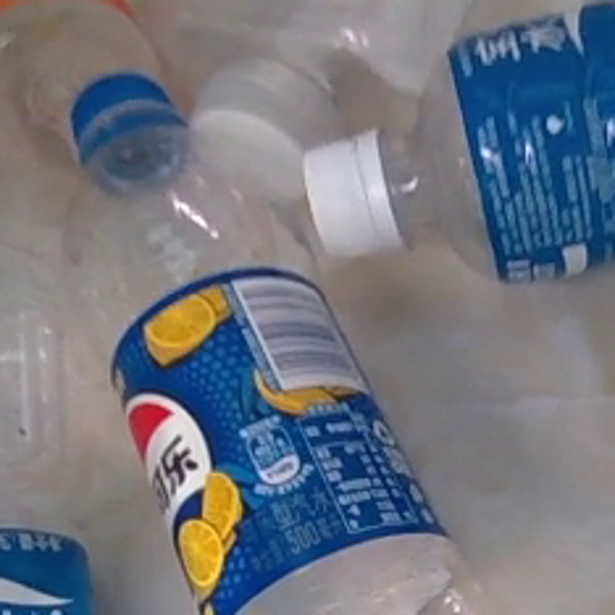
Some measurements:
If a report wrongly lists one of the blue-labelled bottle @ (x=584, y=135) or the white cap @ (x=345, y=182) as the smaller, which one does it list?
the blue-labelled bottle
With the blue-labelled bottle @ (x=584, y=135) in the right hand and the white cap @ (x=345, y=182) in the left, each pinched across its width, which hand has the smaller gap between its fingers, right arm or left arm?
left arm
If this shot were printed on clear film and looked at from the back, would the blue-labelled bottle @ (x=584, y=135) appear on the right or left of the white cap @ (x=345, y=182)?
left
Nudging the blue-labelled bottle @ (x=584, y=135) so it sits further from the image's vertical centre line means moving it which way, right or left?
right
